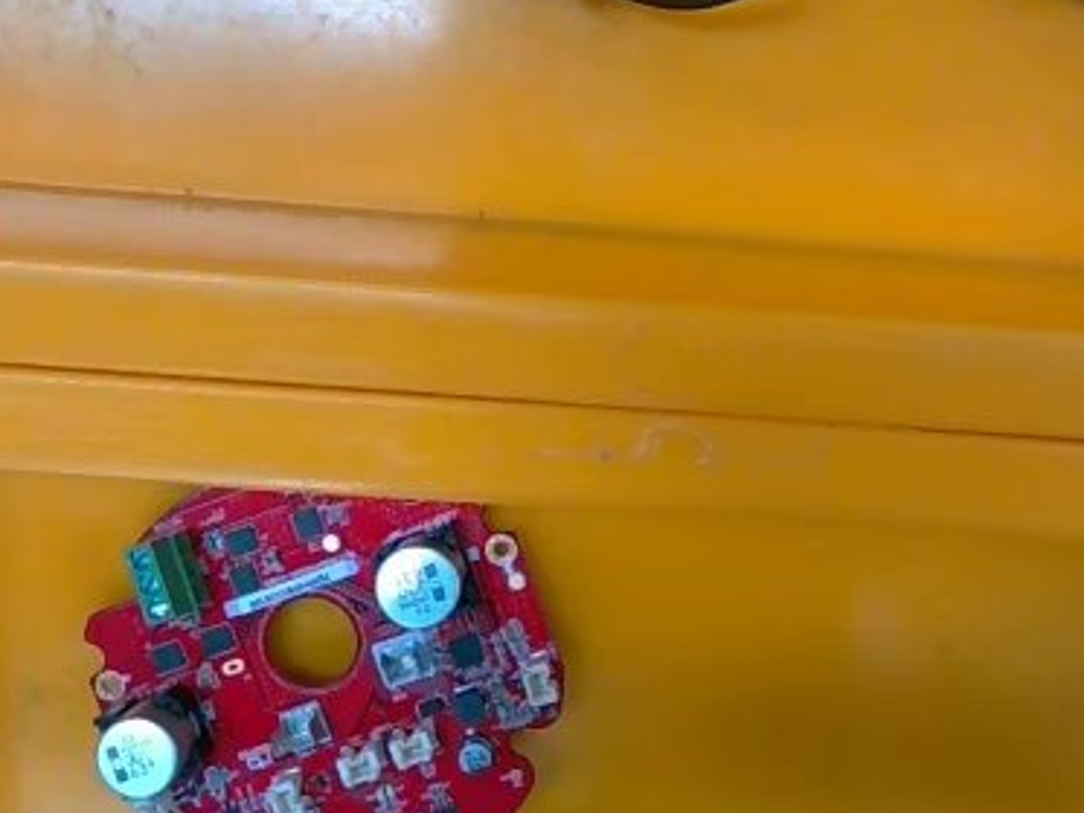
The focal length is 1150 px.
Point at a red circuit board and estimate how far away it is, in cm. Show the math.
Pixel: (463, 695)
Endpoints: (97, 693), (559, 693)
Apparent size = 559 - 97 = 462 px
Physical size ≈ 9.5 cm
Distance = focal length · physical size / apparent size = 1150 · 9.5 / 462 = 23.6 cm
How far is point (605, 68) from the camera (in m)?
0.209
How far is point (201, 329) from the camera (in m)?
0.157
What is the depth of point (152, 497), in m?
0.228
